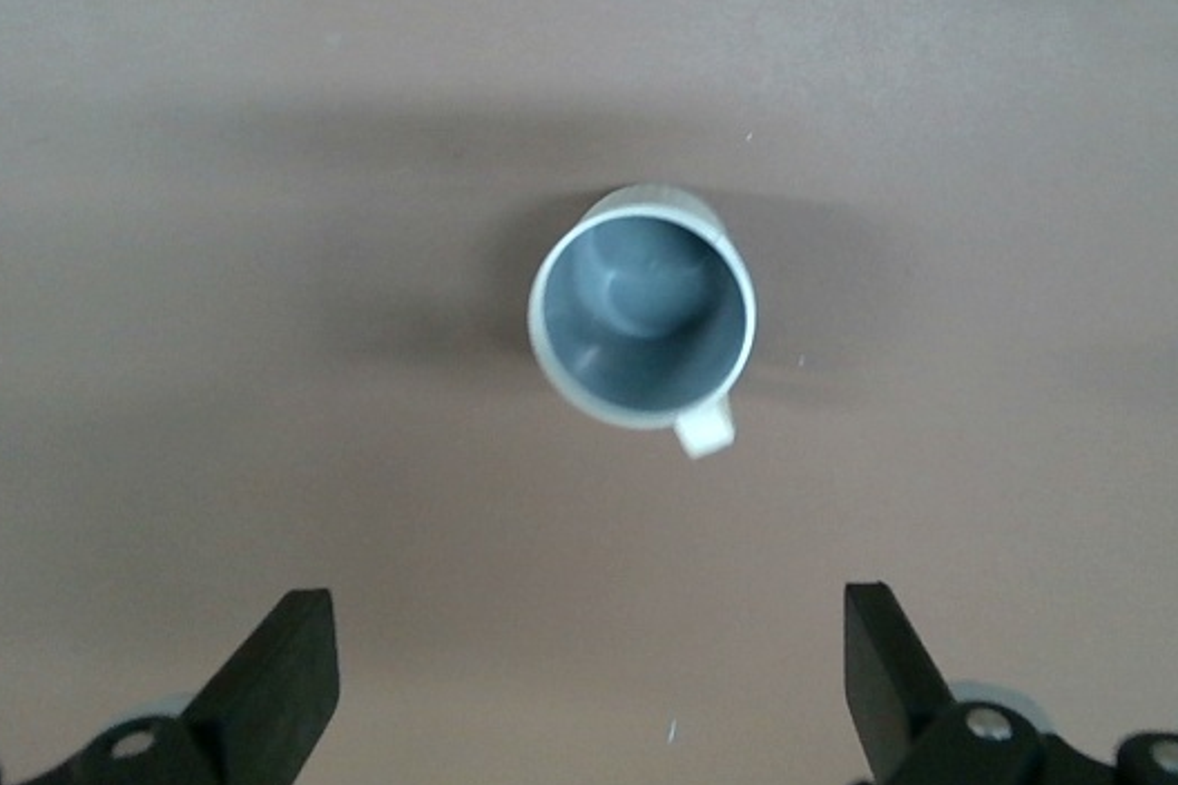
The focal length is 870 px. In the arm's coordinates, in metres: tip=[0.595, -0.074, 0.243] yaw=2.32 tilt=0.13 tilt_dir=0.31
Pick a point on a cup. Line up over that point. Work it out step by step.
Cup: at (641, 313)
Going straight down, the gripper lands at: (649, 292)
Gap right in the image ~ -0.004 m
Gap up in the image ~ -0.010 m
Image right, in the arm's axes = (cos(yaw), sin(yaw)) = (cos(2.32), sin(2.32)) = (-0.681, 0.732)
Image up, in the arm's axes = (-sin(yaw), cos(yaw)) = (-0.732, -0.681)
Move = gap right * image right + gap up * image up = -0.004 * (-0.681, 0.732) + (-0.010) * (-0.732, -0.681) = (0.010, 0.004) m
Goal = tip + move = (0.595, -0.074) + (0.010, 0.004) = (0.605, -0.070) m
Length of the move = sqrt(0.010**2 + 0.004**2) = 0.011 m
Lined up before moving (within 0.02 m)? 0.011 < 0.02, so yes
